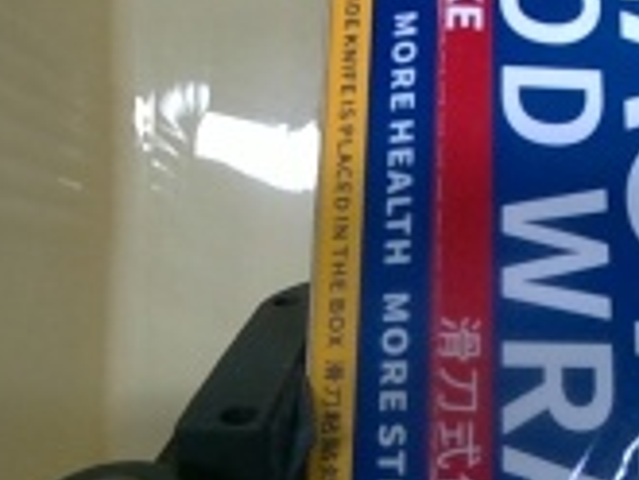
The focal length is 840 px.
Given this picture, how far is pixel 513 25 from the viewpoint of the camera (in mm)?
91

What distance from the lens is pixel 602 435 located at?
0.076m

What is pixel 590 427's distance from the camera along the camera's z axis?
76 millimetres

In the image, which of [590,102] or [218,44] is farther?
[218,44]

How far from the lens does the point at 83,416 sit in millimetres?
271

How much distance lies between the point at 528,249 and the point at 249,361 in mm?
30

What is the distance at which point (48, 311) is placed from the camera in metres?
0.246

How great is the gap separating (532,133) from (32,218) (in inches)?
7.06

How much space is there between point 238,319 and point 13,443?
0.090m

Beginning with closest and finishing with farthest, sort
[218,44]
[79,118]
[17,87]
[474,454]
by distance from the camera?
[474,454] → [17,87] → [79,118] → [218,44]

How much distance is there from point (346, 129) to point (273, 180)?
0.682 ft

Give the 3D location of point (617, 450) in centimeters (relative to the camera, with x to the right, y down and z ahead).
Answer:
(2.8, 2.0, 7.5)

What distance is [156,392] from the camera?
0.292 m

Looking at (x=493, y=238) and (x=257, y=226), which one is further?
(x=257, y=226)

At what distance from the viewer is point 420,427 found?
0.258ft

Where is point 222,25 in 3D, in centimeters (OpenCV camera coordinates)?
(-3.1, -7.2, 29.9)

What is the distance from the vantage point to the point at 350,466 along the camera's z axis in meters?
0.079

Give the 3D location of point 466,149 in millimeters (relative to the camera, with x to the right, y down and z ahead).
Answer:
(15, -9, 87)

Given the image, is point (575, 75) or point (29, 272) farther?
point (29, 272)

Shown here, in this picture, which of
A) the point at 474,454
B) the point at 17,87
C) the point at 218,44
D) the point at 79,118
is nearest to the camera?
the point at 474,454

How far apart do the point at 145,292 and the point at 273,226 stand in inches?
1.85

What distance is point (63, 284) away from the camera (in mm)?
260

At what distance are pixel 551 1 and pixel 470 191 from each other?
24 mm
